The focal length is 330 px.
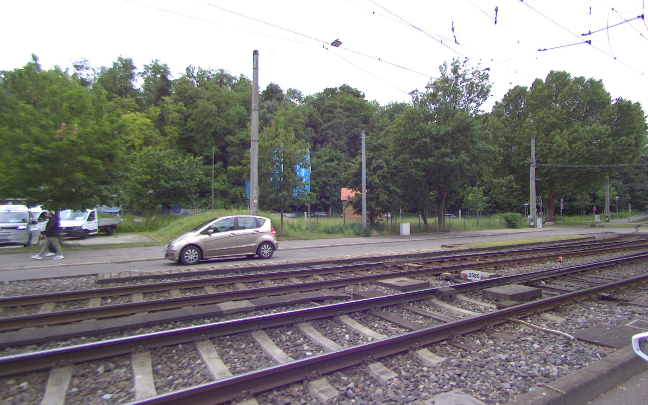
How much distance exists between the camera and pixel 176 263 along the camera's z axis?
32.2 feet

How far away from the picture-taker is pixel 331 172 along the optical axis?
211 ft

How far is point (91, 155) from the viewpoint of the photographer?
584 inches

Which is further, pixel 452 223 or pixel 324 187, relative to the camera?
pixel 324 187

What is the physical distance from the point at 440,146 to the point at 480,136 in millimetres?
7602

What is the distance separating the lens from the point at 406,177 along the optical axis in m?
26.8

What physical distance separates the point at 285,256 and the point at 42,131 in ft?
36.9

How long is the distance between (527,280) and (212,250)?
353 inches

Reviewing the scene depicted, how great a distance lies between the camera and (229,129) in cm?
6872

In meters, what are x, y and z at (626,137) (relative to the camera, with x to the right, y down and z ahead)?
(39.15, -8.49, 43.41)

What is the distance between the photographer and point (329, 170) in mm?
64192

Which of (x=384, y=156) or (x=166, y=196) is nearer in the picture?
(x=384, y=156)

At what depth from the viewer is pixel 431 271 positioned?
8.96 m

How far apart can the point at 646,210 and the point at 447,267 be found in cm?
9289

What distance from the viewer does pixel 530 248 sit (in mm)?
13815

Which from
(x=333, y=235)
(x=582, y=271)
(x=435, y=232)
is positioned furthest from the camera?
(x=435, y=232)

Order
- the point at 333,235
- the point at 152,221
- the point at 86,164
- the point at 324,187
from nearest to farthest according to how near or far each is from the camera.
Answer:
1. the point at 86,164
2. the point at 333,235
3. the point at 152,221
4. the point at 324,187

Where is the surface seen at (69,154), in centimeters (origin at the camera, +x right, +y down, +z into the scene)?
(-1101, -207, 1422)

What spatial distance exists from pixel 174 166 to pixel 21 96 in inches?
794

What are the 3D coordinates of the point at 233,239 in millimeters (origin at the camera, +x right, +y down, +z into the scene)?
(-3185, 1142, 11360)

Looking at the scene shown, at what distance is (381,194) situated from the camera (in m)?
25.5

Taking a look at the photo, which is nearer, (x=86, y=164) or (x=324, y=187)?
(x=86, y=164)

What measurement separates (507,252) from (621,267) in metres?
3.60
